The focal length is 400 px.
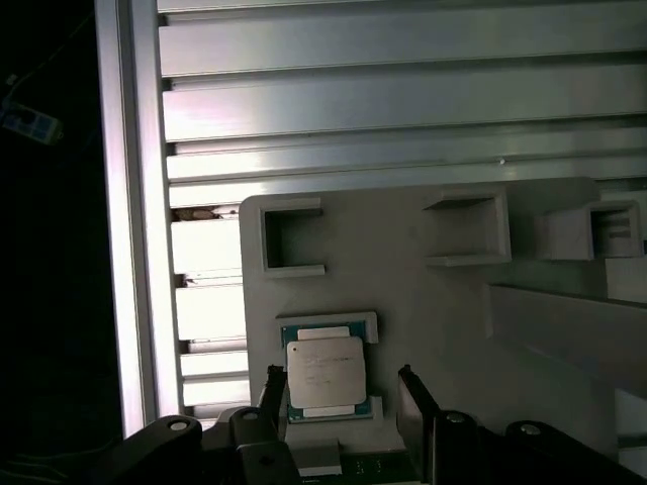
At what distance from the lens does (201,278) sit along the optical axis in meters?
0.24

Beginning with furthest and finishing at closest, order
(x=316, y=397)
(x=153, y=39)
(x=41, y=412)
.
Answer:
(x=41, y=412)
(x=153, y=39)
(x=316, y=397)

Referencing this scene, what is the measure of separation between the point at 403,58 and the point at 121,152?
0.18 m

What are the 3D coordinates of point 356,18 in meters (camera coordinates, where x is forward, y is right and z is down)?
(0.243, 0.021, -0.142)

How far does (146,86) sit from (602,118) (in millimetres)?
282

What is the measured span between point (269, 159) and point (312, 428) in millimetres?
162

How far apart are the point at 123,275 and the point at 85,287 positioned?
0.98 metres

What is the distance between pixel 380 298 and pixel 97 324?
105.9cm

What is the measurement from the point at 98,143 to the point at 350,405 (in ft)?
3.66

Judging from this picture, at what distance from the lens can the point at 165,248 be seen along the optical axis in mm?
241

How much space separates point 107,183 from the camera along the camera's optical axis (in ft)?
0.79

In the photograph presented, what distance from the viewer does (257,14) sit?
0.799 ft

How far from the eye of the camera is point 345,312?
236 mm

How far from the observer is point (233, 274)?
24.2 centimetres

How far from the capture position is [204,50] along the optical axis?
0.24 meters

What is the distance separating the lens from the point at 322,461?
0.705 ft

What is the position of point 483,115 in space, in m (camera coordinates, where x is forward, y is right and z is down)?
(0.244, 0.099, -0.082)

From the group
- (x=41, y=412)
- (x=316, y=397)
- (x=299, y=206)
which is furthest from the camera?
(x=41, y=412)

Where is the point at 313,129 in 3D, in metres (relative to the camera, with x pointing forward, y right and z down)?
(0.242, -0.005, -0.073)

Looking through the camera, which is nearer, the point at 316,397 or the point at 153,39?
the point at 316,397

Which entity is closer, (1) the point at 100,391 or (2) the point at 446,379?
(2) the point at 446,379

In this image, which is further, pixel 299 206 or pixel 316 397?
pixel 316 397

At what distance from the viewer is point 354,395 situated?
0.722 ft
